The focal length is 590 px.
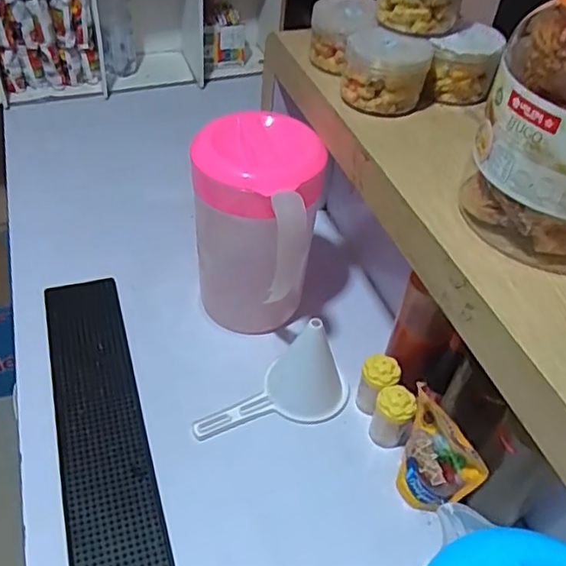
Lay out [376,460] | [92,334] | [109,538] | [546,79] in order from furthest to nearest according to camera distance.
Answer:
[92,334] → [376,460] → [109,538] → [546,79]

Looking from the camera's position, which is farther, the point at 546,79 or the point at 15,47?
the point at 15,47

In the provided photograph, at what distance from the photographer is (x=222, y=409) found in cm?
70.6

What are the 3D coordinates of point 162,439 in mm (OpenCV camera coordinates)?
(-140, 181, 675)

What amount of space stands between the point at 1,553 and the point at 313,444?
1107mm

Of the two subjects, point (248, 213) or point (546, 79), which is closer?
point (546, 79)

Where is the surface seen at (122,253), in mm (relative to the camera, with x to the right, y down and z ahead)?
(-287, -52, 1041)

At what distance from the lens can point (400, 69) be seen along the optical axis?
0.620 m

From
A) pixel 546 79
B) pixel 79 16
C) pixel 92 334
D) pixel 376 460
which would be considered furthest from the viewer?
pixel 79 16

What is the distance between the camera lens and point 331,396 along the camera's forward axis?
0.728 metres

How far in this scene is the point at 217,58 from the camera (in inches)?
51.90

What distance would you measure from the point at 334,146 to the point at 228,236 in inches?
8.64

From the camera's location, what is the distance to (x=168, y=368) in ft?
2.584

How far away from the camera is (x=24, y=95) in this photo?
1.168m

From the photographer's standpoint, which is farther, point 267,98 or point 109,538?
point 267,98

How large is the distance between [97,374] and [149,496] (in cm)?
17.2

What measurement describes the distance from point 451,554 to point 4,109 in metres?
1.149

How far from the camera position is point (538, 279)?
483 millimetres

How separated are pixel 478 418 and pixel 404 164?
0.258 metres

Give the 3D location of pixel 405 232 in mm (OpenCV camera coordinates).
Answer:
(111, -46, 545)

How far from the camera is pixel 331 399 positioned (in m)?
0.725

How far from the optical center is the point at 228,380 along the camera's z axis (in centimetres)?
74.2

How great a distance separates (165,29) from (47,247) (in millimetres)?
589
